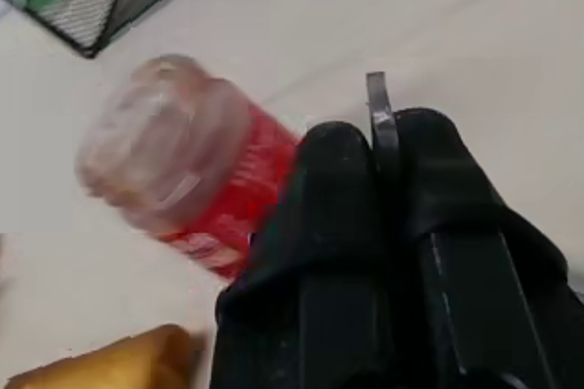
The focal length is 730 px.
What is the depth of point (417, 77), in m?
0.283
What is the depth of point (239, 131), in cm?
23.2
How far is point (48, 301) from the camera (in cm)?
38.4
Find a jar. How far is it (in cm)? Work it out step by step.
Pixel: (190, 160)
Edges: (147, 231), (232, 85)
Size in pixels = sqrt((232 - 147)^2 + (231 - 85)^2) = 169 px
Actual size ≈ 5.4 cm
Depth = focal length * actual size / size in pixels = 730 * 5.4 / 169 = 23.3 cm
